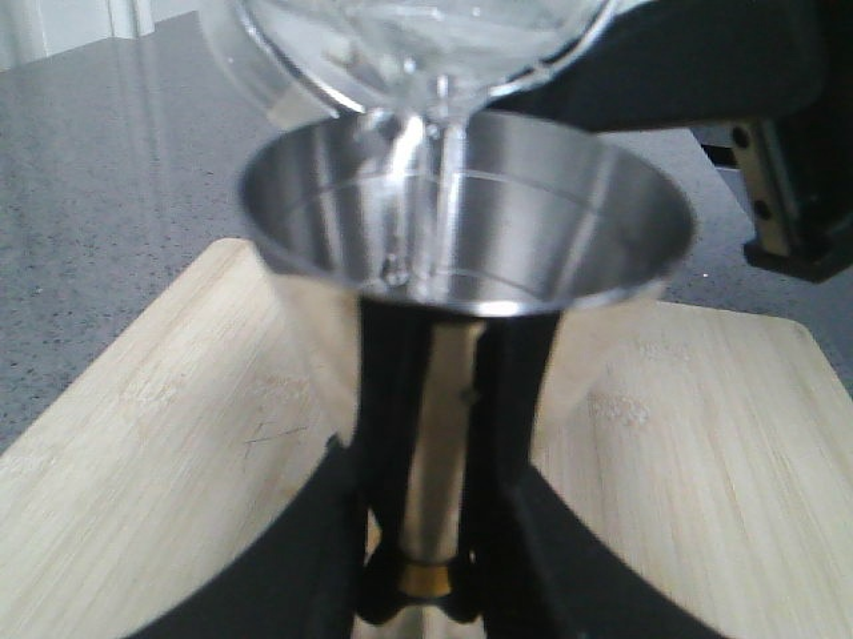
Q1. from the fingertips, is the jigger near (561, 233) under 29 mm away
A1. no

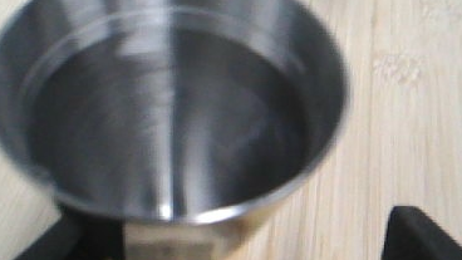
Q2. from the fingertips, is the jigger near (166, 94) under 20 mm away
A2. no

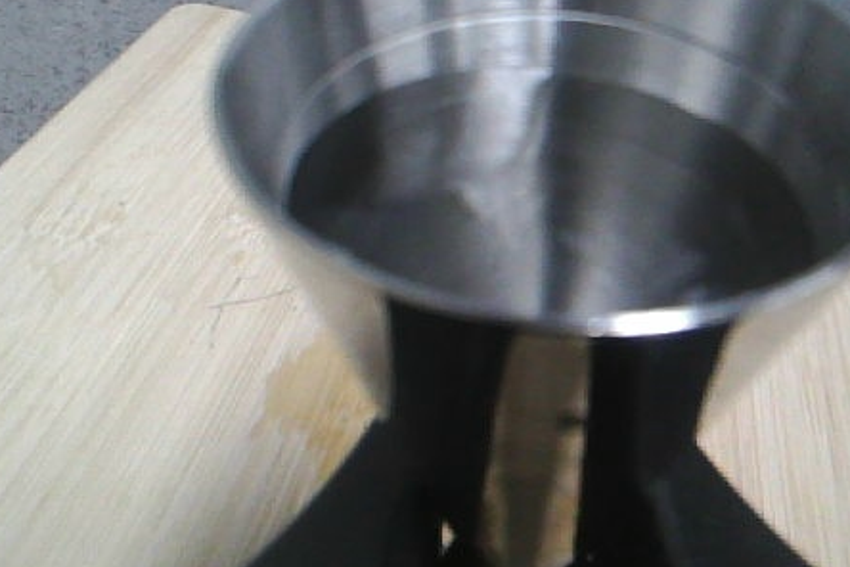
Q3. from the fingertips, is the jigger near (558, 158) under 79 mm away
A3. yes

